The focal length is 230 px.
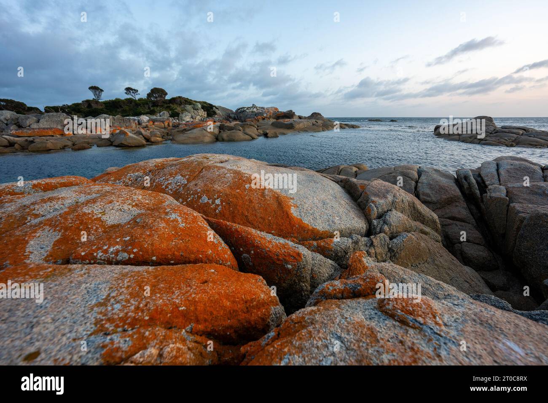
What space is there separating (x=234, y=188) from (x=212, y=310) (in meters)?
6.21

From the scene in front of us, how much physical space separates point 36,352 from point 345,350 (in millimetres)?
4391

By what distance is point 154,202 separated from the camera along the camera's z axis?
26.2 ft

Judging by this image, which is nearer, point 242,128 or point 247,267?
point 247,267

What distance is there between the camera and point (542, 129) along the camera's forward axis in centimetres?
7812

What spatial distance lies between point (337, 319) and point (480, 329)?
7.95 ft

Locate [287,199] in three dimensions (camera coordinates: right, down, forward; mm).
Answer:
(597, -101, 9914)

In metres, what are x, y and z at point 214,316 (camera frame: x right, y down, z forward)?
(-1.16, 2.26, 4.45)

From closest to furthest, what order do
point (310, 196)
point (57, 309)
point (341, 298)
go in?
point (57, 309) → point (341, 298) → point (310, 196)

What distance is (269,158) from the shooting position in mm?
39125

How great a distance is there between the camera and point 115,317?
3.82 m

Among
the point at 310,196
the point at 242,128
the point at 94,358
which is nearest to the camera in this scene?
the point at 94,358

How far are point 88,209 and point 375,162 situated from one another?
35.1 metres

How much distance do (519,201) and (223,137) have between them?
59607mm

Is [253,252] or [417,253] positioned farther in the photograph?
[417,253]

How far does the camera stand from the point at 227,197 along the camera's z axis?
9641 mm

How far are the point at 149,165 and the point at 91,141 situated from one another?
185ft

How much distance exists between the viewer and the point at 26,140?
4725cm

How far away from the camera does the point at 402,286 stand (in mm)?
5559

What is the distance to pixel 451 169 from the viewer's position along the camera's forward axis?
92.2ft

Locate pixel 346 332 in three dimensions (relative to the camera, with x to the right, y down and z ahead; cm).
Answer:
(119, 216, 375)

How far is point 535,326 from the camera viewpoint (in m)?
4.10

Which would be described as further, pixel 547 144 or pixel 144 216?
pixel 547 144
